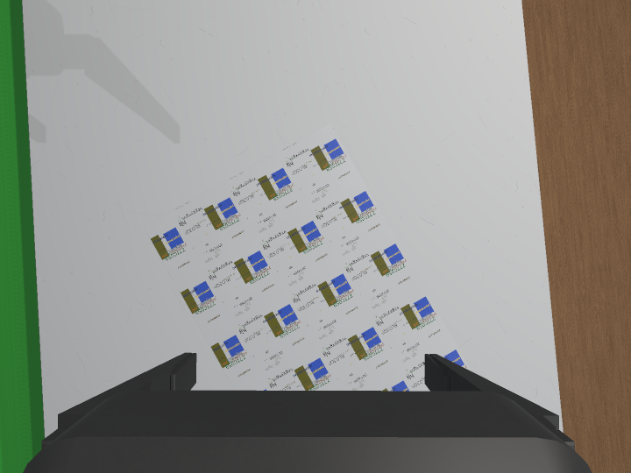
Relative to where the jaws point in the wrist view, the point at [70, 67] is 22.7 cm up.
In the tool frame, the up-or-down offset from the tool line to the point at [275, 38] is 25.8 cm up.
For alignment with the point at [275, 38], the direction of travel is left.
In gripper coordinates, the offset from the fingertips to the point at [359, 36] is 4.9 cm right, 26.2 cm up and 18.4 cm forward.
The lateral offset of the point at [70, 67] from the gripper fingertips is 23.8 cm left.
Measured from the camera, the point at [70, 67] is 32.7 cm away.
